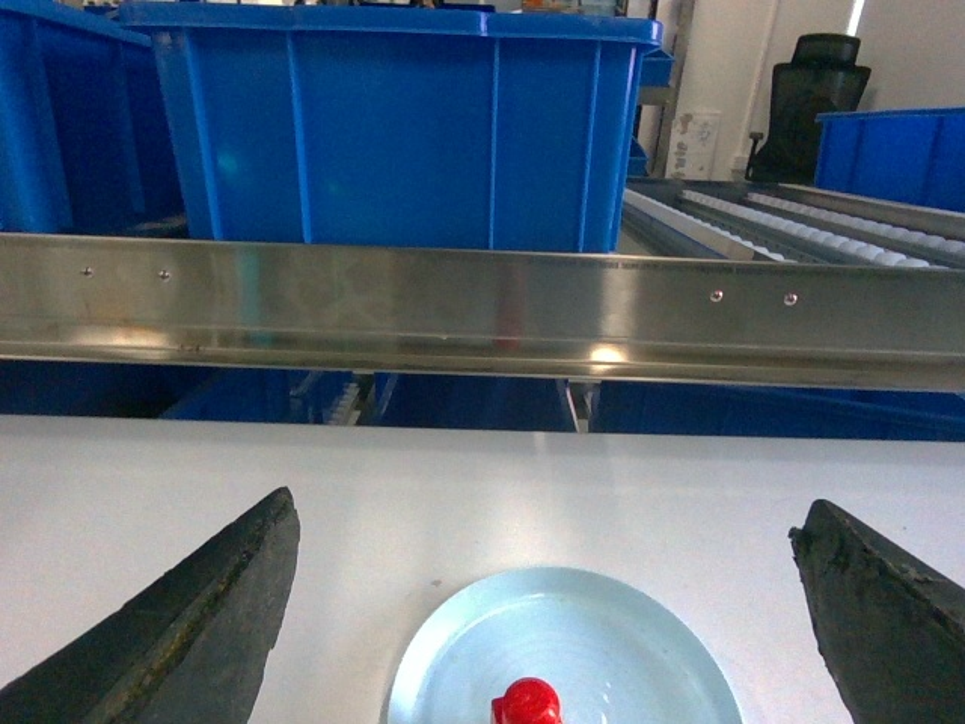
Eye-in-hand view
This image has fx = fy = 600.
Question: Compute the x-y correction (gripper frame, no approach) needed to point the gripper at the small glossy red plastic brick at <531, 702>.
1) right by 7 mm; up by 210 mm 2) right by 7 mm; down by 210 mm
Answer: 2

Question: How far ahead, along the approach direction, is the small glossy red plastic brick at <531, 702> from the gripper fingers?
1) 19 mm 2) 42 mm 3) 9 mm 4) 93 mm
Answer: 4

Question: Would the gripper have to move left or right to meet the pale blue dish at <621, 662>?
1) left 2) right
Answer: 2

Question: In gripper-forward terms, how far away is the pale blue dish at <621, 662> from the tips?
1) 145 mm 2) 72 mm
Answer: 1

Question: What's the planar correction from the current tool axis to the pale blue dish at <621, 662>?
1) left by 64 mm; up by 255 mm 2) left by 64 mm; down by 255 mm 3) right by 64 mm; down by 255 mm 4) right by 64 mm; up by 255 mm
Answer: 3

